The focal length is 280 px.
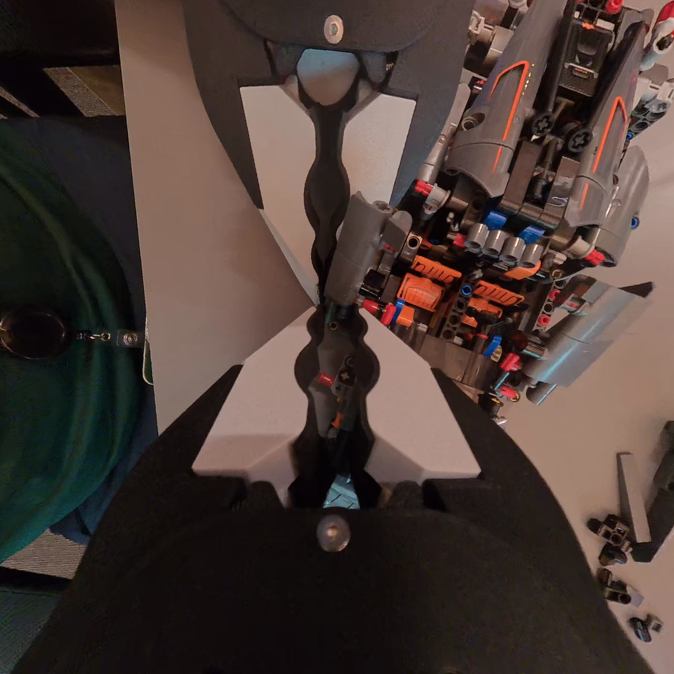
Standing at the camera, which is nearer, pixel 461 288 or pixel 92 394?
pixel 461 288

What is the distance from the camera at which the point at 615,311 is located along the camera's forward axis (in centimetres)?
11.5

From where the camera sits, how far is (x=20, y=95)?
0.319m

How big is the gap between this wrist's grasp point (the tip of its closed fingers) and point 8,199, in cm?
20.8

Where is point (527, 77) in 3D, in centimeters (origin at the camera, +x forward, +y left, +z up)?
(11.5, -7.8, 10.6)

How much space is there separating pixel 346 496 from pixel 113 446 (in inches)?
7.36

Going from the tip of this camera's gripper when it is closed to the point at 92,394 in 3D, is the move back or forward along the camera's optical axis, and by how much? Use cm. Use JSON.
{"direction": "forward", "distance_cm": 3.6}

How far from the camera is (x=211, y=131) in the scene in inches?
7.02

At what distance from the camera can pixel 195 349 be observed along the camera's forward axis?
0.595 ft

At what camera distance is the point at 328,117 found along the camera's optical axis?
0.147m

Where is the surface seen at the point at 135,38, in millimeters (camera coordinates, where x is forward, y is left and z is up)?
(178, 127, 188)

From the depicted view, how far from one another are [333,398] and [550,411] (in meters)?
0.134

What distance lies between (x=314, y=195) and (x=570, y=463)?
227 mm

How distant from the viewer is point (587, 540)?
6.85 inches

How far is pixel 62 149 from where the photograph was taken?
0.790ft

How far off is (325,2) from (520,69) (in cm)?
8.7

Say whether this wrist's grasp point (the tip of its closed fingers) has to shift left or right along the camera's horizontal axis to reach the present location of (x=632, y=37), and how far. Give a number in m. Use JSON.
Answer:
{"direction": "right", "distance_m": 0.118}

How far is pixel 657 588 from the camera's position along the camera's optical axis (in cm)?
17.3

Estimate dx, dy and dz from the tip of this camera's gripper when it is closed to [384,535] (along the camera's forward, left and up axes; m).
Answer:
(-0.103, -0.008, -0.049)

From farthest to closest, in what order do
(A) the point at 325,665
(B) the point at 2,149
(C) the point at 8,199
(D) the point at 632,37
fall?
(B) the point at 2,149 > (C) the point at 8,199 > (D) the point at 632,37 > (A) the point at 325,665

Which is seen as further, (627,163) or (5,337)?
(5,337)

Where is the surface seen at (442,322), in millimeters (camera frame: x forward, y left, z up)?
(145, -54, 8)

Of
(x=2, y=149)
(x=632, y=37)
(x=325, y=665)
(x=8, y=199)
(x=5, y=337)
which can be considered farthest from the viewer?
(x=2, y=149)

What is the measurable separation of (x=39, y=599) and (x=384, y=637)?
0.378 m

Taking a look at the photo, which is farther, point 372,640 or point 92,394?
point 92,394

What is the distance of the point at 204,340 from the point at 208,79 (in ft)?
0.429

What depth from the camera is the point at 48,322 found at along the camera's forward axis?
0.521ft
